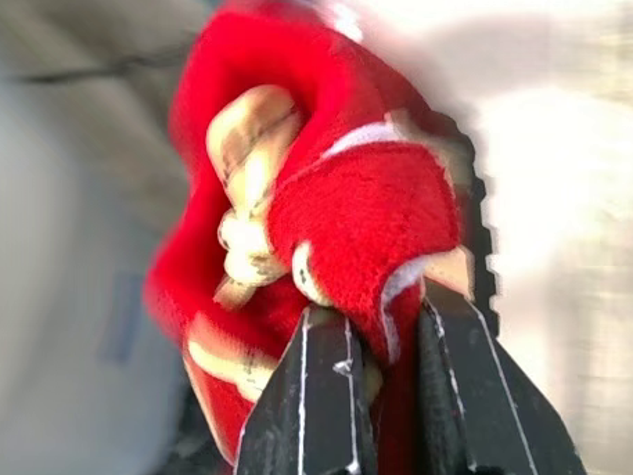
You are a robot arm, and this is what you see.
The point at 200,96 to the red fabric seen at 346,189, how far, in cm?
5.4
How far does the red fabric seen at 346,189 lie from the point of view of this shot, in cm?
8.3
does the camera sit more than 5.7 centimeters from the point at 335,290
Yes.
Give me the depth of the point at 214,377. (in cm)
10.5
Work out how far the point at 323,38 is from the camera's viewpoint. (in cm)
10.5
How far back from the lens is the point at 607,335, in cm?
25.4
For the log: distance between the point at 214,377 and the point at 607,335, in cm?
21.9
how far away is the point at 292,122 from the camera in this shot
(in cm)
10.7
